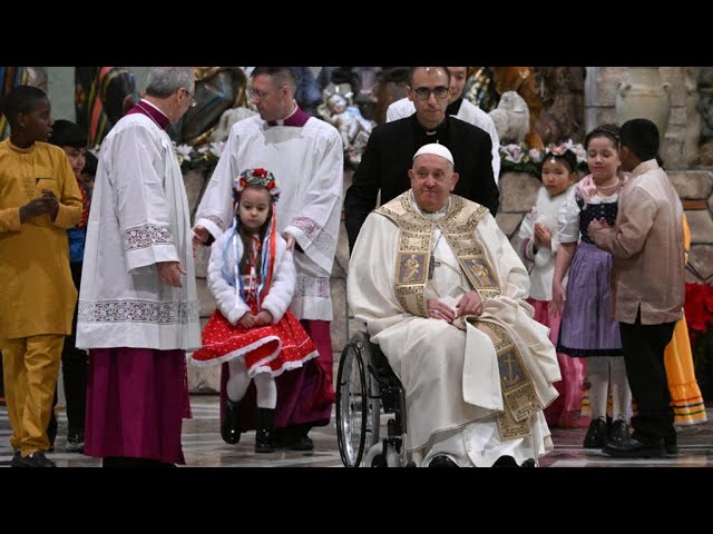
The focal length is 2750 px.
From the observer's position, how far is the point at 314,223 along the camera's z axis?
46.3 ft

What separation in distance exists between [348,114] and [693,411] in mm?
5983

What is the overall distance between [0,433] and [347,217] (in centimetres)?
318

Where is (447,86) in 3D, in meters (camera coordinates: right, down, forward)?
(0.40, -0.80, 12.16)

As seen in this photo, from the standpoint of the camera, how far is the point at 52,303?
40.6 feet

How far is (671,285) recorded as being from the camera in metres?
13.0

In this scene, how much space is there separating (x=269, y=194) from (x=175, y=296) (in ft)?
5.37

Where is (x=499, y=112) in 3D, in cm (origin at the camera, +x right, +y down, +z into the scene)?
(99, -107, 1908)

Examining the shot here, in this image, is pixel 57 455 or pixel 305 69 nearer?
pixel 57 455

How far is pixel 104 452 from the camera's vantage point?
1166 centimetres

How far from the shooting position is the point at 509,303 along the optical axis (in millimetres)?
11211

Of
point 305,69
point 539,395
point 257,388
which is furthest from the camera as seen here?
point 305,69

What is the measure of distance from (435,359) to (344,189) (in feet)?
27.7

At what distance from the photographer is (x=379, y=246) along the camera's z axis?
38.4 ft

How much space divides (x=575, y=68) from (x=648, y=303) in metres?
8.43

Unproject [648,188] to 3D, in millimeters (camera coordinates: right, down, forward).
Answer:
(1380, -371, 12984)

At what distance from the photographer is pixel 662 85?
1962 cm

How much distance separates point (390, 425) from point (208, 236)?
322cm

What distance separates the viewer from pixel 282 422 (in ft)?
45.5

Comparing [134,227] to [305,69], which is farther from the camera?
[305,69]

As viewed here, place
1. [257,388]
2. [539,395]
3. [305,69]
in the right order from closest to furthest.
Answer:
[539,395], [257,388], [305,69]

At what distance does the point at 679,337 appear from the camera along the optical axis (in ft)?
45.6
